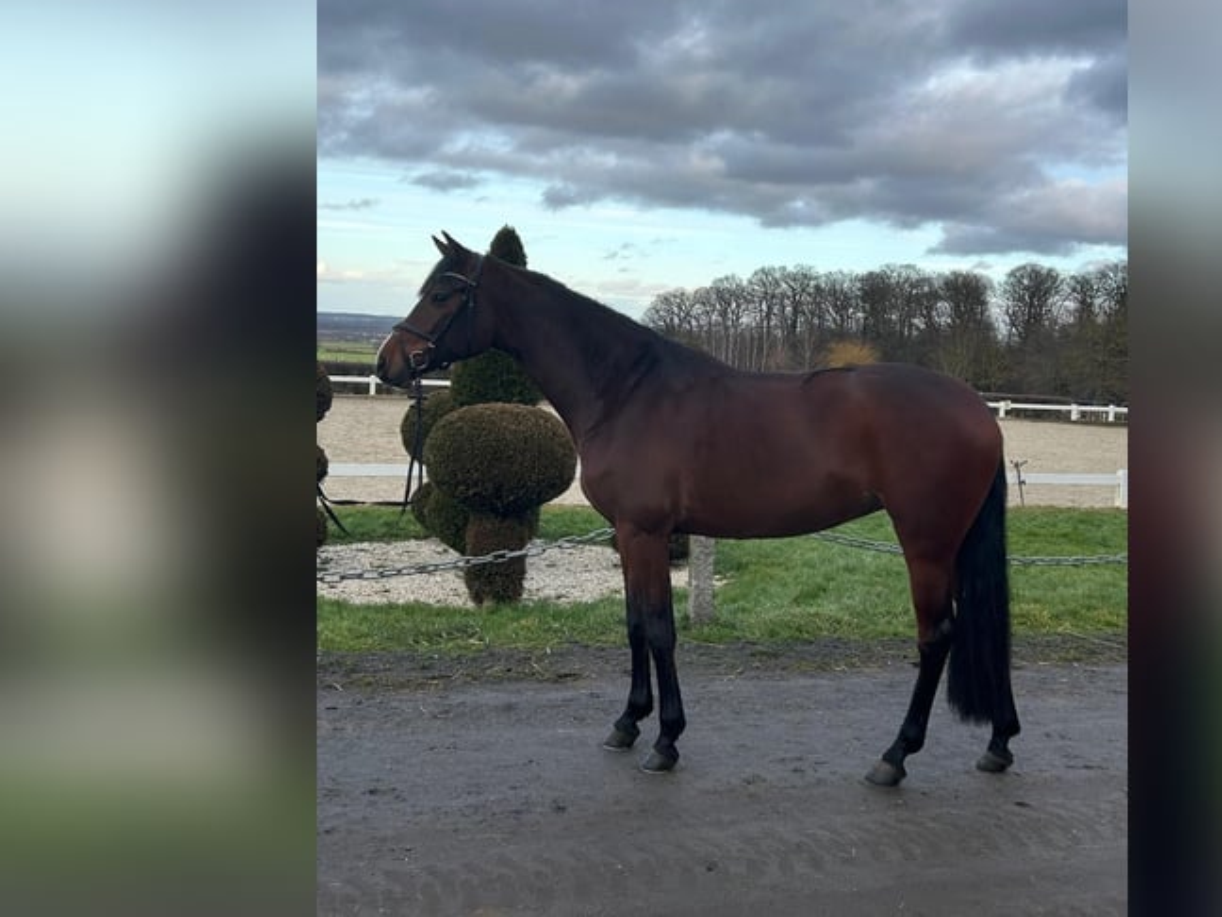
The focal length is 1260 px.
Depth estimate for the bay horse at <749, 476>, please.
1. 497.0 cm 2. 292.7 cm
1. 497.0 cm
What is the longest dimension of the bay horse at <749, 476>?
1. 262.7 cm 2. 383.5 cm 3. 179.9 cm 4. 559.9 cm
1. 262.7 cm
